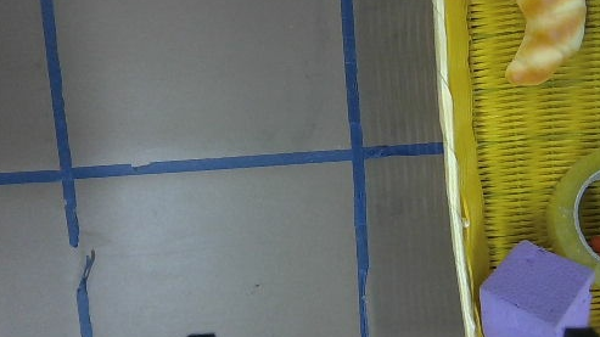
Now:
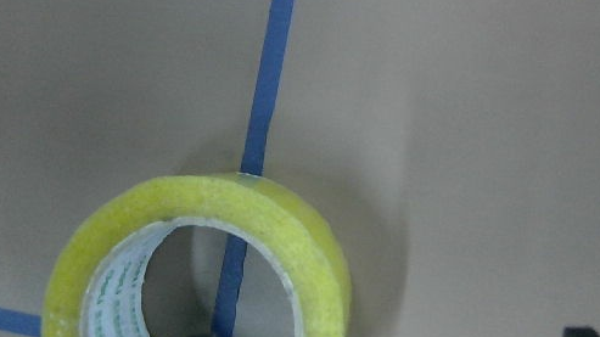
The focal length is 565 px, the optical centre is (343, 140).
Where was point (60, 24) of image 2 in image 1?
out of view
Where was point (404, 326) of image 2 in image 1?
[157, 131]
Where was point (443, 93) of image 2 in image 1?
[144, 6]
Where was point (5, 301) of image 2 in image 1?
out of view
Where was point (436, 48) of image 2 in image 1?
out of view
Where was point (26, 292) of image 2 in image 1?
out of view
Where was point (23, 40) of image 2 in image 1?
out of view
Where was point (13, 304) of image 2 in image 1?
out of view
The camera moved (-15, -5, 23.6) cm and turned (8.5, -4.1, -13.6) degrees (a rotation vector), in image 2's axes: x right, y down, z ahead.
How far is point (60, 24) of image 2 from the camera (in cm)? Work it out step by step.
Same point in image 1: out of view, so can't triangulate
Depth by eye ~ 25.9 cm
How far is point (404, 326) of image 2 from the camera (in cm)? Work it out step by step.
Same point in image 1: (157, 131)
Lens distortion: small
Corrected for the turn = (157, 131) rotated by (-8.5, 4.1, 13.6) degrees = (197, 176)
Parallax in x = 197 - 404 = -207 px
Pixels from centre = 197 - 343 = -146 px
Depth = (focal length * move right - pixels from centre * move ahead) / parallax = (565 * (-15) - (-146) * 23.6) / (-207) = (-8475 - (-3445.6)) / (-207) = -5029.4 / (-207) = 24.3 cm
